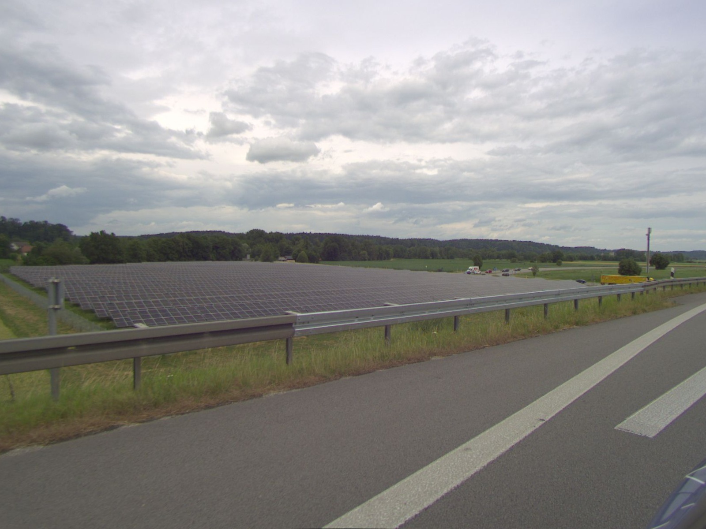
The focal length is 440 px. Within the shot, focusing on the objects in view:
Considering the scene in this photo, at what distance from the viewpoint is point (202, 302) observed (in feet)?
213

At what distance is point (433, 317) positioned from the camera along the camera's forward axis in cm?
772

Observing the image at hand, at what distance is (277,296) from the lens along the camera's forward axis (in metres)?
73.4

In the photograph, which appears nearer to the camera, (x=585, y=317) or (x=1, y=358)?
(x=585, y=317)

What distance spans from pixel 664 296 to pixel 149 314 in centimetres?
4937

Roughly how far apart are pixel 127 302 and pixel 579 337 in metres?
61.4

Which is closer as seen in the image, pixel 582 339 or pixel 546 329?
pixel 582 339

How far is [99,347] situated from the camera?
45484mm

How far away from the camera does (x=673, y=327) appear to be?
9.95 metres

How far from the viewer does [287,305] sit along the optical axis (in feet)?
208

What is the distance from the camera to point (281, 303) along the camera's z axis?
63.3m

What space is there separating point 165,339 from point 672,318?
164 ft

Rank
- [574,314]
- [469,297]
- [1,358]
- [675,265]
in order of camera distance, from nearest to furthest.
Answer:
[469,297], [574,314], [675,265], [1,358]

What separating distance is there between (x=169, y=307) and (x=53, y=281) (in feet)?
198

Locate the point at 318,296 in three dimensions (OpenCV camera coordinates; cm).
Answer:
(-555, 497, 6934)

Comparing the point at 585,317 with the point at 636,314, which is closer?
the point at 585,317

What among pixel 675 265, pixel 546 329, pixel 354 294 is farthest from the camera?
pixel 354 294

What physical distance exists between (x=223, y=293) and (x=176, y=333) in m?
34.0

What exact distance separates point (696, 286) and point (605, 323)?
19.1 m

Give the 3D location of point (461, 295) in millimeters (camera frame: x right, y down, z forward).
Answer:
(2164, 599, 8778)

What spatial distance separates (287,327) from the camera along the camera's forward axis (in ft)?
198

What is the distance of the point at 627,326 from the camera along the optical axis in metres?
10.2

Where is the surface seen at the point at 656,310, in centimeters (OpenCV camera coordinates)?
(933, 135, 1363)
